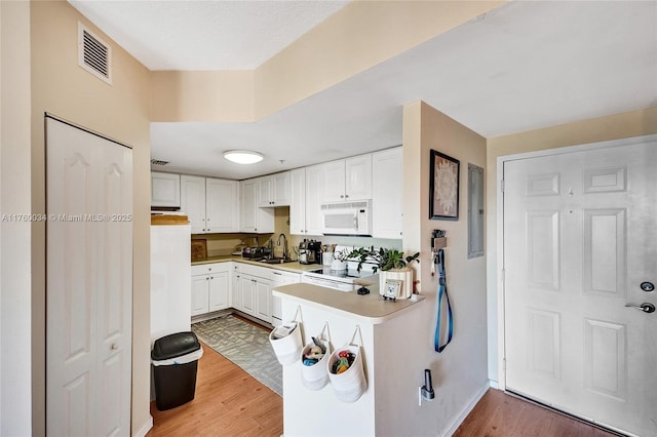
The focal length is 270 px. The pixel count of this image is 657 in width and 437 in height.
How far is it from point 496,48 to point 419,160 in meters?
0.62

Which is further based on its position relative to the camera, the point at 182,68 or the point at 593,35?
the point at 182,68

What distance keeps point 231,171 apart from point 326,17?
2949 mm

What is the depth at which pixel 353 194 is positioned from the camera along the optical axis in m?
3.07

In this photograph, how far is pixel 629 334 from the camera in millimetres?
1872

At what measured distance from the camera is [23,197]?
114cm

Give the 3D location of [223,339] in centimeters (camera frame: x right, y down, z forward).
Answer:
(-134, 154, 344)

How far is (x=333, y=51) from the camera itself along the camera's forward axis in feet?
4.70

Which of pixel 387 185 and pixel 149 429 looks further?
pixel 387 185

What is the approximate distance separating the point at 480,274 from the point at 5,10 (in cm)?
325

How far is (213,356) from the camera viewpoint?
9.82 ft

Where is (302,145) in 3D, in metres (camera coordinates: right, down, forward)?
(-0.26, -0.72, 2.64)

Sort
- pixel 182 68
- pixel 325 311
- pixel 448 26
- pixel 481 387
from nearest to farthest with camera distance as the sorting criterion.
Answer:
1. pixel 448 26
2. pixel 325 311
3. pixel 182 68
4. pixel 481 387

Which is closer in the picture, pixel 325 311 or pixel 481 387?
pixel 325 311

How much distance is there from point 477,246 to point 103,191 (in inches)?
107

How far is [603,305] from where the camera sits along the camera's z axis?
6.45 ft

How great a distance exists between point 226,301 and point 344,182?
2675mm

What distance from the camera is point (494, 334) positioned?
2.44 metres

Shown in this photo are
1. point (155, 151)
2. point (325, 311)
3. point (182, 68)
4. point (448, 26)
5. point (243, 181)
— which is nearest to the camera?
point (448, 26)

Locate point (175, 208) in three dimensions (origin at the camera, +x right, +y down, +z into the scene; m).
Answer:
(-2.28, -0.15, 4.00)

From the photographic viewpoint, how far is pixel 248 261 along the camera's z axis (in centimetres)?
409

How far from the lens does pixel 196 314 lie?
3.87m

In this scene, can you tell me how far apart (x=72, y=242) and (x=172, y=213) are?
3.68 feet
